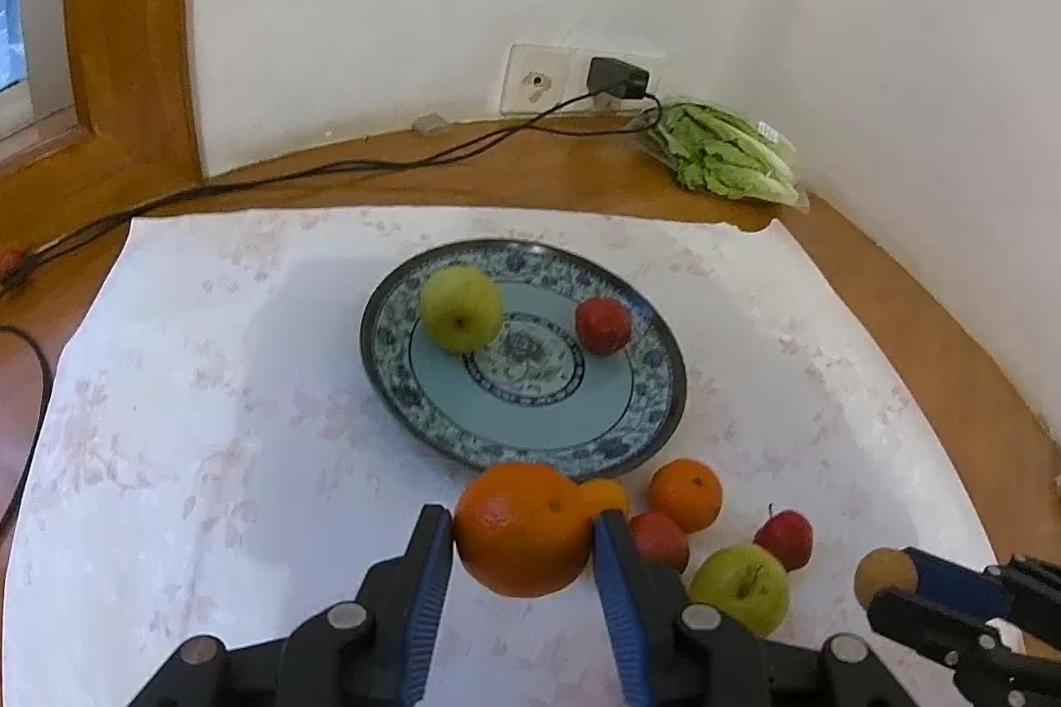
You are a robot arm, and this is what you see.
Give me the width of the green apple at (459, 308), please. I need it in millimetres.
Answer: 43 millimetres
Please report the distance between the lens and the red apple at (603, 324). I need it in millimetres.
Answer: 268 millimetres
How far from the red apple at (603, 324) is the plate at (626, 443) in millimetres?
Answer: 67 millimetres
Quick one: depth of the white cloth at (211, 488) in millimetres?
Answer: 192 millimetres
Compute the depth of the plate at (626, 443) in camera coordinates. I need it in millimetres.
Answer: 242 millimetres
